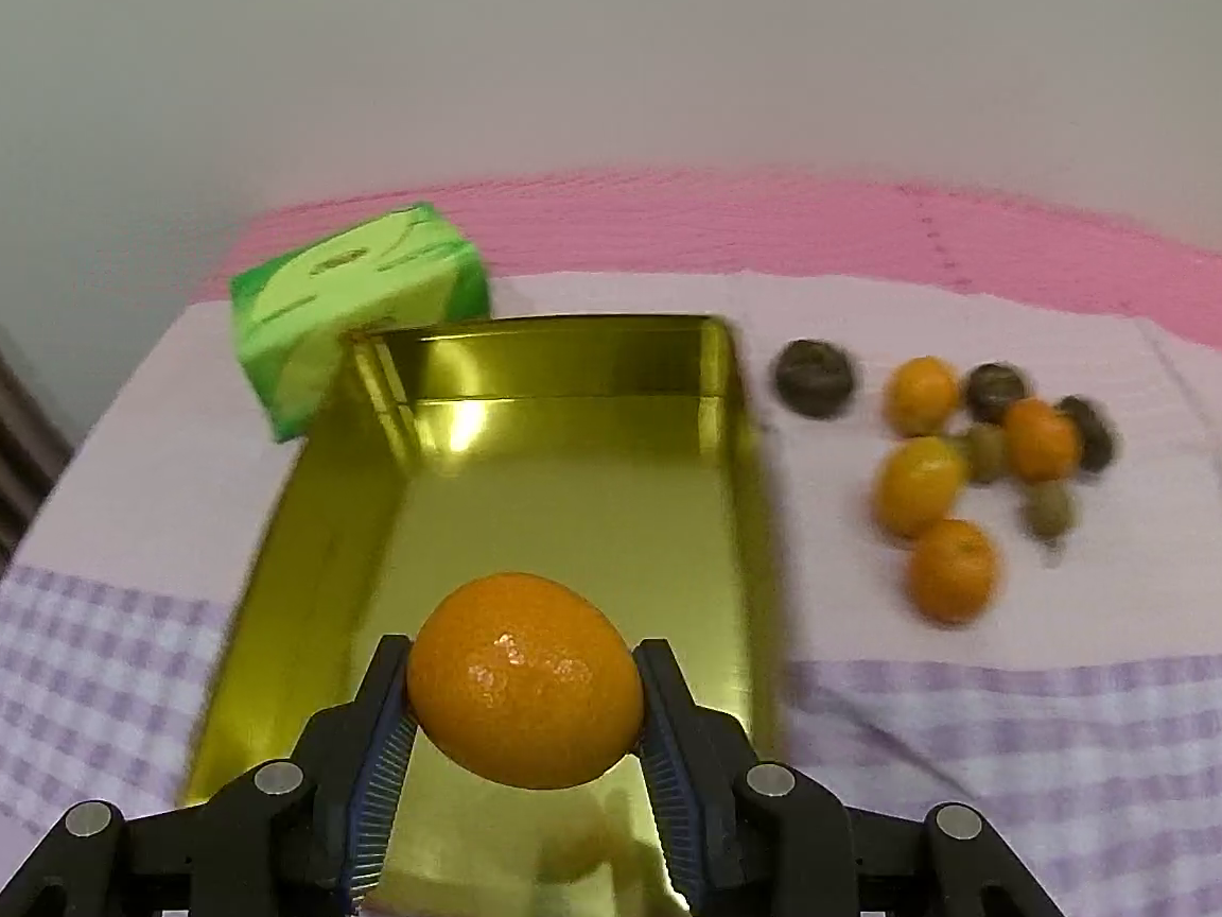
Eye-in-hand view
To put the gold-lined toffee tin at (716, 446) where the mandarin is, should it go right or left in the photo?
[a] left
[b] right

[a] left

From the camera's view, compared with the gold-lined toffee tin at (716, 446), is the green tissue pack right or left?
[a] left
[b] right

[a] left

If a person carried the mandarin to the gold-lined toffee tin at (716, 446), would they be moving it farther from the camera or closer to the camera?
[a] closer
[b] farther

[b] farther

